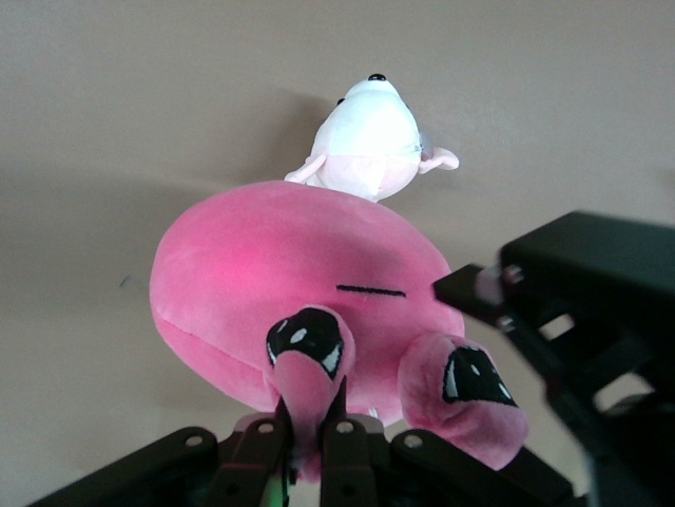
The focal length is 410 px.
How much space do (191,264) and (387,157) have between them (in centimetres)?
22.4

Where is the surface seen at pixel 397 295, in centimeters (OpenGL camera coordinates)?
(2.5, -1.7, -18.5)

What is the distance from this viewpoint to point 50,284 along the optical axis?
48.6cm

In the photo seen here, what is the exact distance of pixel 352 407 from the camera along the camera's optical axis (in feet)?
0.550

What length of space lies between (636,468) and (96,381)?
585mm

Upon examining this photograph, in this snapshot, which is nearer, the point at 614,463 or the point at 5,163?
the point at 614,463

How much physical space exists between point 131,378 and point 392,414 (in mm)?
483

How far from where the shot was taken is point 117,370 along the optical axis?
0.533 m

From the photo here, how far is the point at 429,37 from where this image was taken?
496 mm

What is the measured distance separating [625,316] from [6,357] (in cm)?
63.3

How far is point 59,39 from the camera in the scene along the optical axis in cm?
42.1

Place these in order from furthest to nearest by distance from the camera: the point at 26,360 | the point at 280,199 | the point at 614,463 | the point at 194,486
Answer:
the point at 26,360 → the point at 280,199 → the point at 614,463 → the point at 194,486

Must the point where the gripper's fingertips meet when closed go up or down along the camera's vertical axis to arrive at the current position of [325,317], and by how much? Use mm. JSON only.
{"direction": "up", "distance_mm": 40}

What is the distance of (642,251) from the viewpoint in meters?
0.131

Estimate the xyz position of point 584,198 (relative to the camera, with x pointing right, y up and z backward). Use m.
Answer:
(0.362, 0.089, -0.602)

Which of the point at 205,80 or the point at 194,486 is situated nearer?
the point at 194,486

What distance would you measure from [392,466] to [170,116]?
464 mm

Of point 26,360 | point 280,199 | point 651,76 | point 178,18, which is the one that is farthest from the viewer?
point 651,76

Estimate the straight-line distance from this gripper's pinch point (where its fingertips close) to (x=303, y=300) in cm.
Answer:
4.6

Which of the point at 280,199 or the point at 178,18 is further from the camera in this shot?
the point at 178,18

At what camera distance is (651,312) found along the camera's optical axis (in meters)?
0.115

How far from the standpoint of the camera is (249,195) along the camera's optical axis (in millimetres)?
206

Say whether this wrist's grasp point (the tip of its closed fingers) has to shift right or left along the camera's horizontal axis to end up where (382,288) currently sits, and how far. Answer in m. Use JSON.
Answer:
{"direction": "right", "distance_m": 0.029}

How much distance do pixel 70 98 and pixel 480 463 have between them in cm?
52.0

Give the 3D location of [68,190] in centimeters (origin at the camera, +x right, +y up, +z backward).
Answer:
(-31.1, 7.7, -46.2)

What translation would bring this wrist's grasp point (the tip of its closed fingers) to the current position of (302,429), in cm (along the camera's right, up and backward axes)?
(-0.1, 1.0, 4.1)

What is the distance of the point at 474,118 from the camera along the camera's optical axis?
535mm
